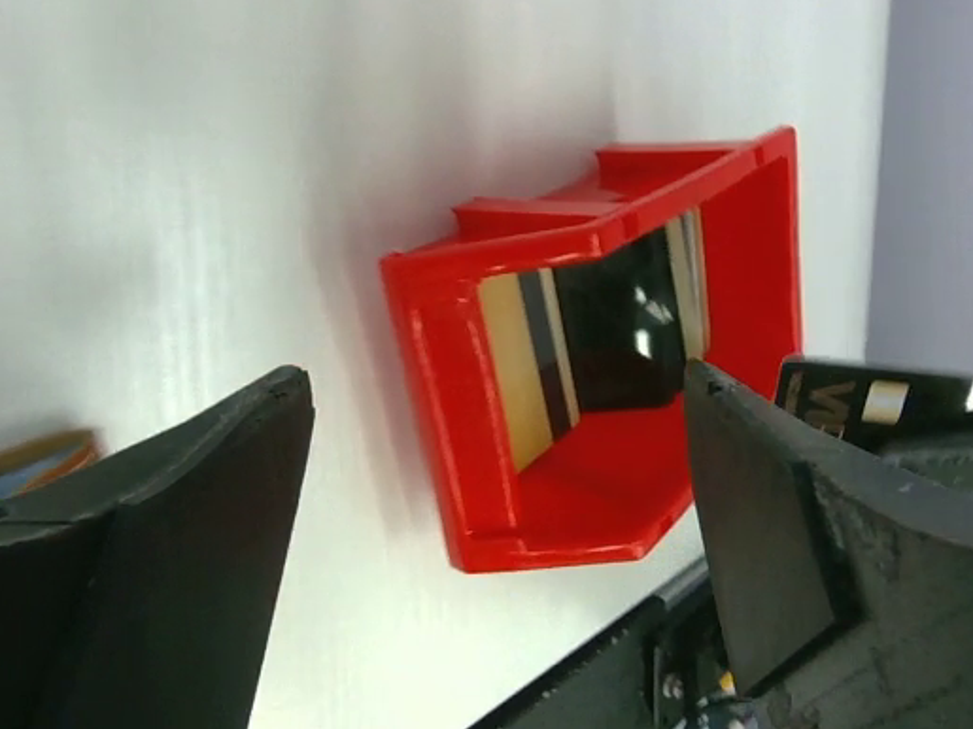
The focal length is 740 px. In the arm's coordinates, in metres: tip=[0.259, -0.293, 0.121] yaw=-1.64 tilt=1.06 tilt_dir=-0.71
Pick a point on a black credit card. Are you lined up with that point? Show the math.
Black credit card: at (868, 405)
Where the gripper would land if lowered vertically: (241, 330)
Offset right in the picture ~ 0.107 m
Offset up in the picture ~ -0.019 m
Picture right, in the arm's axes = (cos(yaw), sin(yaw)) = (cos(-1.64), sin(-1.64)) = (-0.069, -0.998)
Picture up, in the arm's axes = (-sin(yaw), cos(yaw)) = (0.998, -0.069)
Move = offset right * picture right + offset up * picture up = 0.107 * (-0.069, -0.998) + (-0.019) * (0.998, -0.069) = (-0.026, -0.105) m
Target = tip + move = (0.259, -0.293) + (-0.026, -0.105) = (0.233, -0.398) m
Distance to move = sqrt((-0.026)**2 + (-0.105)**2) = 0.108 m
Lined up (within 0.02 m)? 0.108 >= 0.02, so no
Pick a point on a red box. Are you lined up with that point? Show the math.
Red box: at (596, 495)
Where the gripper would land if lowered vertically: (241, 330)
Offset right in the picture ~ 0.113 m
Offset up in the picture ~ -0.071 m
Picture right, in the arm's axes = (cos(yaw), sin(yaw)) = (cos(-1.64), sin(-1.64)) = (-0.069, -0.998)
Picture up, in the arm's axes = (-sin(yaw), cos(yaw)) = (0.998, -0.069)
Move = offset right * picture right + offset up * picture up = 0.113 * (-0.069, -0.998) + (-0.071) * (0.998, -0.069) = (-0.079, -0.108) m
Target = tip + move = (0.259, -0.293) + (-0.079, -0.108) = (0.180, -0.401) m
Distance to move = sqrt((-0.079)**2 + (-0.108)**2) = 0.134 m
Lined up (within 0.02 m)? 0.134 >= 0.02, so no
